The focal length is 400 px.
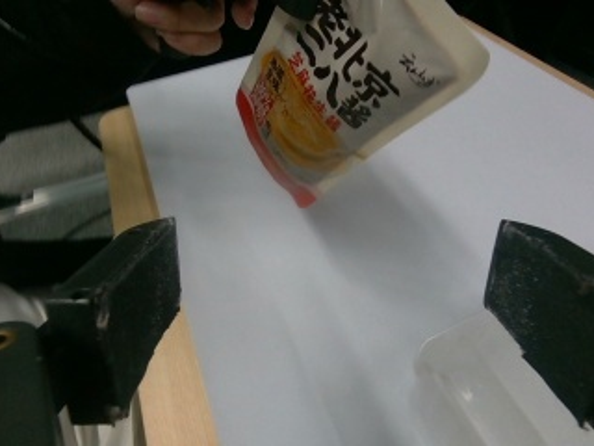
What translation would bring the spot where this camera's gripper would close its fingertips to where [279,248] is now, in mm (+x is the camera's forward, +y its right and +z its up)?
(251, -23, -16)

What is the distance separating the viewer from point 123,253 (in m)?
0.077

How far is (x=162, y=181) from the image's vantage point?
43.6 centimetres

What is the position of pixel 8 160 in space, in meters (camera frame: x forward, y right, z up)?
(1.532, -1.112, 0.240)

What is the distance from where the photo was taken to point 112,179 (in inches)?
18.65

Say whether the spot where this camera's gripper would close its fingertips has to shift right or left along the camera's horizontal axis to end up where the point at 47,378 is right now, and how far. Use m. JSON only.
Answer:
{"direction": "left", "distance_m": 0.042}

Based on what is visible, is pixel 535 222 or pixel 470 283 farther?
pixel 535 222

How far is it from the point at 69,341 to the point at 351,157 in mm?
175

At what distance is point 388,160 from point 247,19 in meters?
0.233

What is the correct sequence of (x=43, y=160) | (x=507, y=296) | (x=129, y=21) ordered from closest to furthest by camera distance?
(x=507, y=296) < (x=129, y=21) < (x=43, y=160)

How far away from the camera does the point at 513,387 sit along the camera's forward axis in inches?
10.36

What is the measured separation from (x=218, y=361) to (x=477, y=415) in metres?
0.180

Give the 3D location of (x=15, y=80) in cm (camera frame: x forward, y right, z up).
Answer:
(30.2, -21.4, 10.8)

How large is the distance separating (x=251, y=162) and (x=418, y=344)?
0.255 metres

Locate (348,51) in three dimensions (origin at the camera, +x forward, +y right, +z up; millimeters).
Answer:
(181, 23, 77)

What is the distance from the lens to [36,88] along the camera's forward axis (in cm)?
31.1

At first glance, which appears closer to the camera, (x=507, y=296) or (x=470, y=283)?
(x=507, y=296)

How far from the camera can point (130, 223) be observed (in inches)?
16.70

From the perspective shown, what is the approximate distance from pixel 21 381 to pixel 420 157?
0.420m

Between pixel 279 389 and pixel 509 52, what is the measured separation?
53.1 cm

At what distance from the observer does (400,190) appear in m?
0.398

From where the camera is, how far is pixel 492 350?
0.275 m

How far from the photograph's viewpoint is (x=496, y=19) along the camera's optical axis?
1.315 m

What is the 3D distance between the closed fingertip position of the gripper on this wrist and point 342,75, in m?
0.107

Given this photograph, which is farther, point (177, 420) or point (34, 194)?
point (34, 194)

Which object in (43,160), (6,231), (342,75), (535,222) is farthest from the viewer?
(43,160)

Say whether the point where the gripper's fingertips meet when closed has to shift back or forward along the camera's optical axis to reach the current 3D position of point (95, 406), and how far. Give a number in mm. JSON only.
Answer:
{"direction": "back", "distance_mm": 45}
